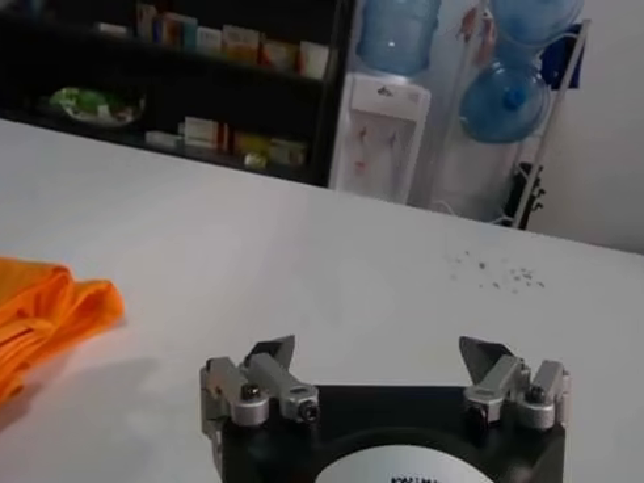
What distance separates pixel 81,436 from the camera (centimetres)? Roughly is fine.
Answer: That's 24 centimetres.
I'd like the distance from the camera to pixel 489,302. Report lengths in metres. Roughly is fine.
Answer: 0.43 metres.
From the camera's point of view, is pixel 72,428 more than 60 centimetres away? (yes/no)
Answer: no
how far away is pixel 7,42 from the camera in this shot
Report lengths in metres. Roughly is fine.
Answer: It's roughly 1.99 metres from the lens.
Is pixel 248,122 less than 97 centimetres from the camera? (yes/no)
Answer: no
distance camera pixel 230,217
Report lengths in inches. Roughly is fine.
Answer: Looks like 21 inches.
